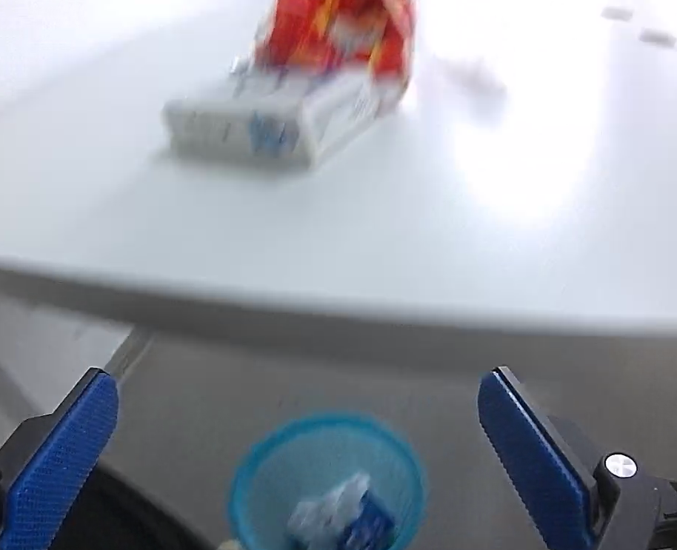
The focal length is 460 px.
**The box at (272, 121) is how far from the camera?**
23.0 cm

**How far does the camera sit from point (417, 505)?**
55.7 cm

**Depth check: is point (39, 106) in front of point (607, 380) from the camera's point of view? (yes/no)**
No

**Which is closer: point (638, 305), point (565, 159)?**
Point (638, 305)

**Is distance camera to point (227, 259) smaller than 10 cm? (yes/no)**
No

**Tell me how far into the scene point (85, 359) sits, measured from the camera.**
96.6 cm

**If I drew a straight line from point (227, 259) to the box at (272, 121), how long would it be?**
8.8 cm

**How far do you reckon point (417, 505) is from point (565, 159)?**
50.7 cm

